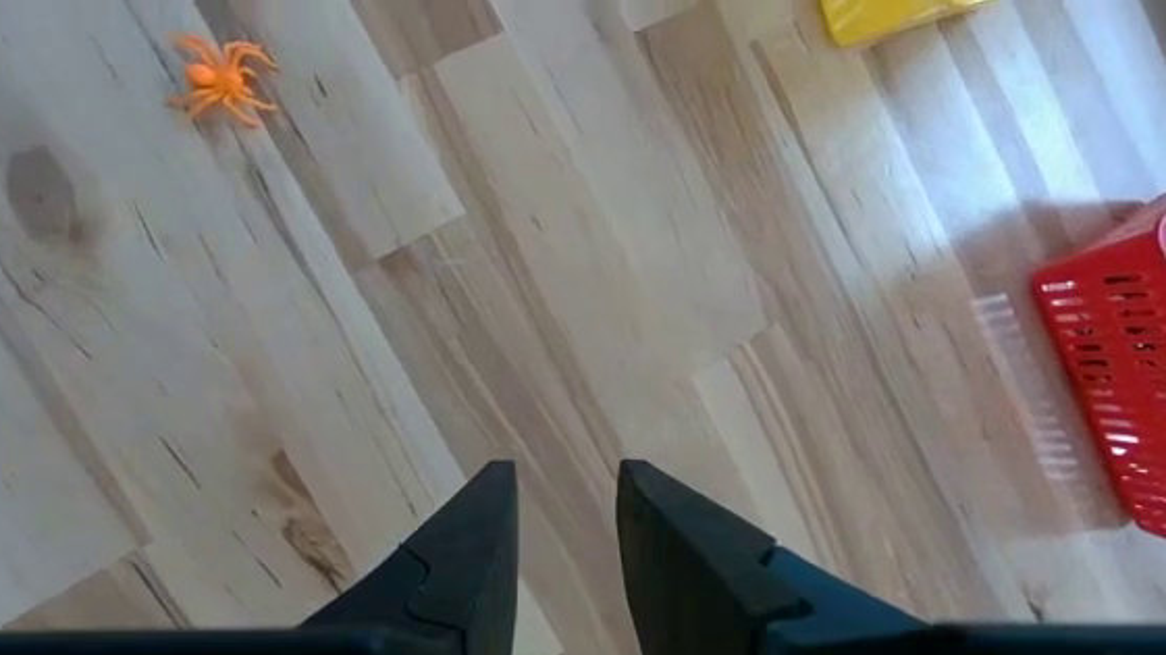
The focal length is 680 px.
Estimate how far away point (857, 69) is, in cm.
27.0
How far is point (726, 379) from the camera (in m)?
0.248
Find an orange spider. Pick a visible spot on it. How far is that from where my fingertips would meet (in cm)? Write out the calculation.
Where the fingertips would meet: at (579, 487), depth ≈ 10.9 cm
Orange spider: at (221, 75), depth ≈ 20.4 cm
Forward = object depth - fingertip depth = 20.4 - 10.9 = 9.5 cm
Right of the fingertips ≈ -10.0 cm
Down from the fingertips ≈ -10.9 cm
Total distance = √(forward² + right² + down²) = √(9.5² + (-10.0)² + (-10.9)²) = 17.6 cm
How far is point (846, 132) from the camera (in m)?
0.267
